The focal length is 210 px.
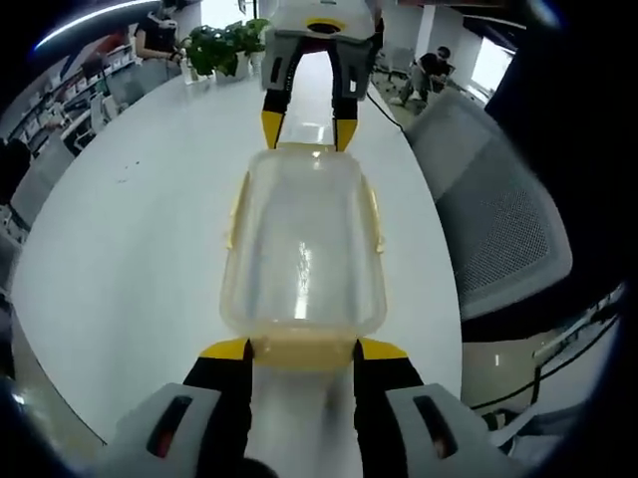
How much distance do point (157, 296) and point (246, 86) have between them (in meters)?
0.71

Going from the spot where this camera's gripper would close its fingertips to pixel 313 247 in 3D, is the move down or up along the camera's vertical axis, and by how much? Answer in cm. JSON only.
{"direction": "up", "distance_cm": 4.4}

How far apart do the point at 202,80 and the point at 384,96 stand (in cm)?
312.3

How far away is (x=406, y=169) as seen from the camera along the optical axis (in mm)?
342

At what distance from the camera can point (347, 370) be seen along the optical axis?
17.4 cm

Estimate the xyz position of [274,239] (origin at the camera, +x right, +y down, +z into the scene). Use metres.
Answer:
(-0.036, -0.002, 0.209)

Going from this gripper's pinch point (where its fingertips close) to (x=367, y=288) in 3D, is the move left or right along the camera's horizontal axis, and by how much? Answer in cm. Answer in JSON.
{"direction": "right", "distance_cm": 5.8}

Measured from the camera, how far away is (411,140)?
420 mm

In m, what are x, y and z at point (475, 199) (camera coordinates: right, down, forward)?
(0.267, -0.068, 0.262)

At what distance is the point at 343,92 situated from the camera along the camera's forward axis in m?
0.16

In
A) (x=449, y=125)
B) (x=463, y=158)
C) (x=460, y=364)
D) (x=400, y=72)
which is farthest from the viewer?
(x=400, y=72)

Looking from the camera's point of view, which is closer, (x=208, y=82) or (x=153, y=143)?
(x=153, y=143)

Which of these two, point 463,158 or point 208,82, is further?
point 208,82

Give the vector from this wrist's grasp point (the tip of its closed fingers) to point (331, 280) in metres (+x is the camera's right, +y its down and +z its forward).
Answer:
(0.022, -0.013, 0.073)

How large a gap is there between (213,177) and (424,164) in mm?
413

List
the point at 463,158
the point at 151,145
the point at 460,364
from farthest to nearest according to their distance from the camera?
the point at 151,145
the point at 463,158
the point at 460,364

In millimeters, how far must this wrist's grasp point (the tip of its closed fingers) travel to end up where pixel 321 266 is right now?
84

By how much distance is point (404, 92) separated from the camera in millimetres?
2283

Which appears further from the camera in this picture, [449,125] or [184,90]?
[184,90]

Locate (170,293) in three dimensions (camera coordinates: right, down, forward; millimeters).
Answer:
(-162, 60, 201)

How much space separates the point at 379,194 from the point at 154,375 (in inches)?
15.05

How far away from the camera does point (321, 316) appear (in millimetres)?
181

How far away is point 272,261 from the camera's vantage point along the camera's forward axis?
201mm

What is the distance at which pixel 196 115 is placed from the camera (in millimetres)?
441

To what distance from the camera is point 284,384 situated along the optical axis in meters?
0.16

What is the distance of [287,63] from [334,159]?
0.356 ft

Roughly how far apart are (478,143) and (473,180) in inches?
2.96
